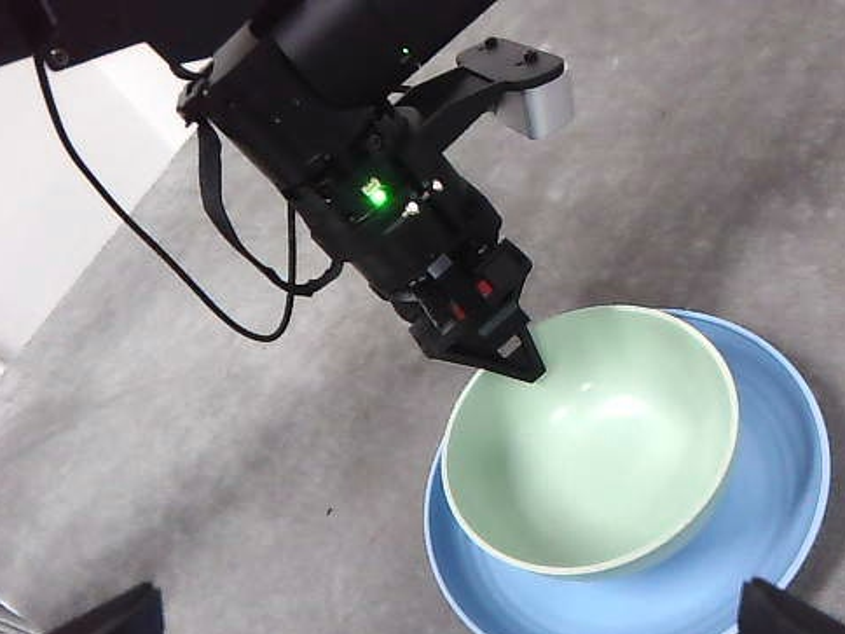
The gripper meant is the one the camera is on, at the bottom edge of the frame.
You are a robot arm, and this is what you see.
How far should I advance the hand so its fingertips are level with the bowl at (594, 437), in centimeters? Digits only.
27.2

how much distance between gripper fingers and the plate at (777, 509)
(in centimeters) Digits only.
27.5

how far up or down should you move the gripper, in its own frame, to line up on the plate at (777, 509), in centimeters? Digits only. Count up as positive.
-9.5

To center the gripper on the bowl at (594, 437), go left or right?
right

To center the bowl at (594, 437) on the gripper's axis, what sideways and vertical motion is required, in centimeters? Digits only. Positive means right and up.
7.4, -8.5

